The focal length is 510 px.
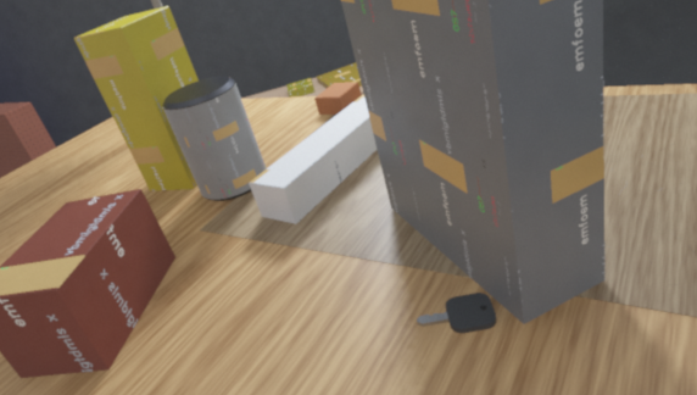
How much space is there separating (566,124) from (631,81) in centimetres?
225.0

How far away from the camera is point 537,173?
25.4cm

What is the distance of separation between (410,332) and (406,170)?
0.113 meters

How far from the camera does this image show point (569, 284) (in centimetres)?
29.8

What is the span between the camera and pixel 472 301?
1.039ft

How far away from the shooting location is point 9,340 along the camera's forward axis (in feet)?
1.112

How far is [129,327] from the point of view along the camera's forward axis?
1.223ft

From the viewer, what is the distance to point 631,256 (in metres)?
0.322

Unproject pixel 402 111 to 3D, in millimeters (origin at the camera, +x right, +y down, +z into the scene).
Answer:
(35, -55, 328)

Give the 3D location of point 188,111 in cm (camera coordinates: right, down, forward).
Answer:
(-14.8, -8.0, 46.5)

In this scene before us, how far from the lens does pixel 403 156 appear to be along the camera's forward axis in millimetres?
358

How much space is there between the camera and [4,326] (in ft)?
1.088

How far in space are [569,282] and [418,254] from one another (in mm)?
107

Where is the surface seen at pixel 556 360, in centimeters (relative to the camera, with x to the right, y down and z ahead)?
(10.8, 8.4, 27.3)

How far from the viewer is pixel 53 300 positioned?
314 mm

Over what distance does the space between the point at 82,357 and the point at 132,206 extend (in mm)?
116

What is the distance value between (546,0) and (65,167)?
2.383 feet

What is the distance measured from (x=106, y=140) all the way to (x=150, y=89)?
353 mm
